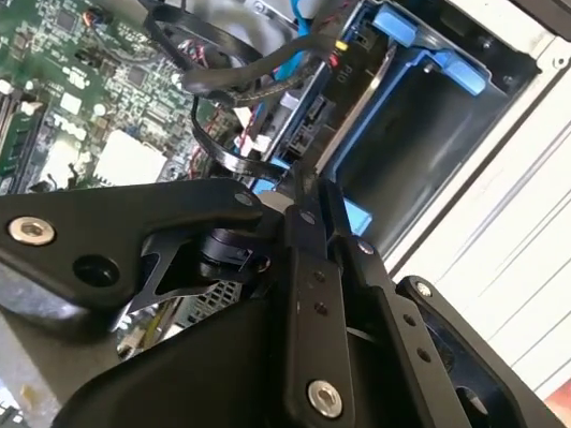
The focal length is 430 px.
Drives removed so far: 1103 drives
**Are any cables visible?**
Yes, several cables.

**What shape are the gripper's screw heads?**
Round

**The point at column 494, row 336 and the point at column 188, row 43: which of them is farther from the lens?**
point at column 494, row 336

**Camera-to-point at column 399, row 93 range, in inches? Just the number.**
11.6

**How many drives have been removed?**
1103 drives

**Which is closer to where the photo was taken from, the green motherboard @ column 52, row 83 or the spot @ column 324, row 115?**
spot @ column 324, row 115

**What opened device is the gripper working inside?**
Computer

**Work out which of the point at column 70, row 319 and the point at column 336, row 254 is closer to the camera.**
point at column 70, row 319

